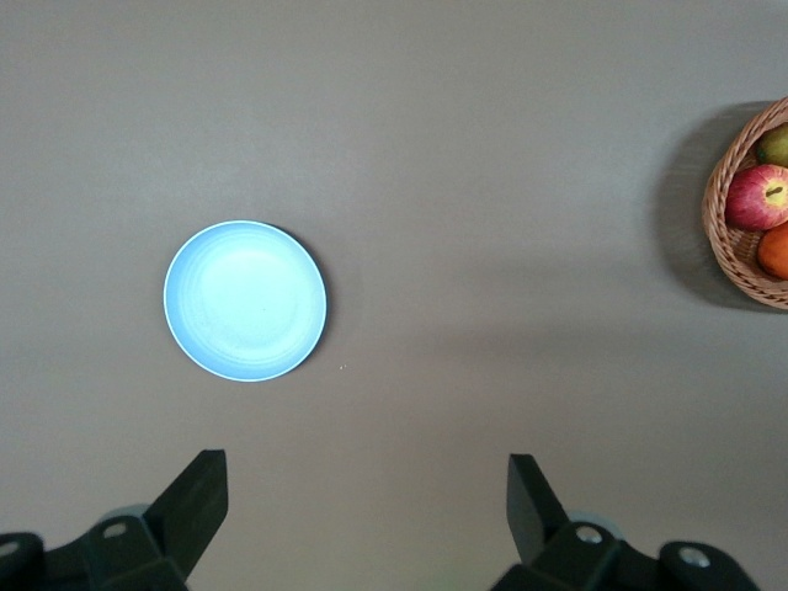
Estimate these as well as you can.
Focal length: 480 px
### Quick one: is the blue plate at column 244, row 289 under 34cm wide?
yes

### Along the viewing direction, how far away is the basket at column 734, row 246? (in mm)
About 570mm.

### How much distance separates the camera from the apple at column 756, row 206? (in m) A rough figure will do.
Close to 0.51m.

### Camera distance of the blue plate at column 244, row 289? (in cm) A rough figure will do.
Somewhere near 60cm.

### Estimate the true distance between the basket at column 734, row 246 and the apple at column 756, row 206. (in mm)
roughly 71mm

